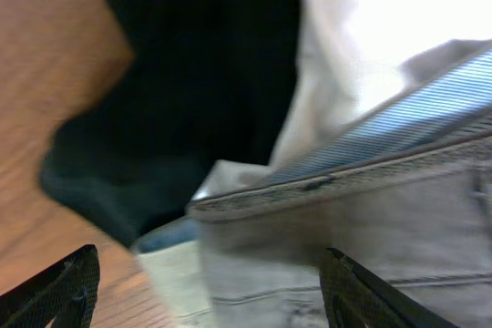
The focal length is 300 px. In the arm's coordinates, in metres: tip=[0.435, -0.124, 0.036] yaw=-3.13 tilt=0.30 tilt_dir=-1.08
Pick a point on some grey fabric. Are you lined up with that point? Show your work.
Grey fabric: at (404, 209)
Spot straight below the gripper: (213, 259)
Offset right in the image ~ 0.057 m
Offset up in the image ~ 0.022 m
Image right, in the arm's axes = (cos(yaw), sin(yaw)) = (cos(-3.13), sin(-3.13)) = (-1.000, -0.012)
Image up, in the arm's axes = (-sin(yaw), cos(yaw)) = (0.012, -1.000)
Move = offset right * image right + offset up * image up = 0.057 * (-1.000, -0.012) + 0.022 * (0.012, -1.000) = (-0.057, -0.023) m
Target = tip + move = (0.435, -0.124) + (-0.057, -0.023) = (0.378, -0.147) m
Length of the move = sqrt((-0.057)**2 + (-0.023)**2) = 0.061 m
Lined up (within 0.02 m)? 0.061 >= 0.02, so no
